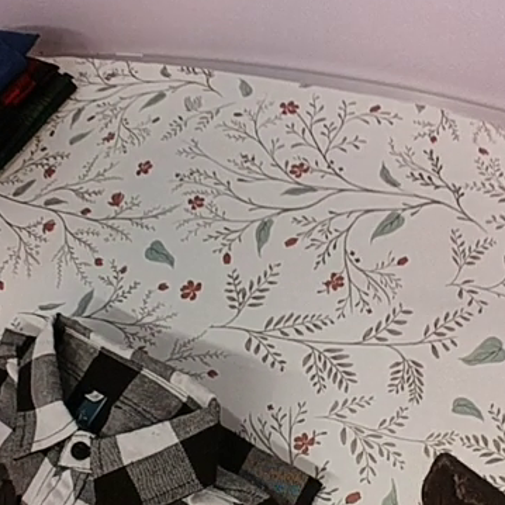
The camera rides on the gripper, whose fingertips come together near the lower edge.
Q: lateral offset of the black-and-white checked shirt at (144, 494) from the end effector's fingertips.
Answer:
Left by 4.0 cm.
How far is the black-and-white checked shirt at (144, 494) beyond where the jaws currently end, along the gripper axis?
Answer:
~10.1 cm.
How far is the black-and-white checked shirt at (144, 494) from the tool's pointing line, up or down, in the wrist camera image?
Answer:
Down by 14.6 cm.
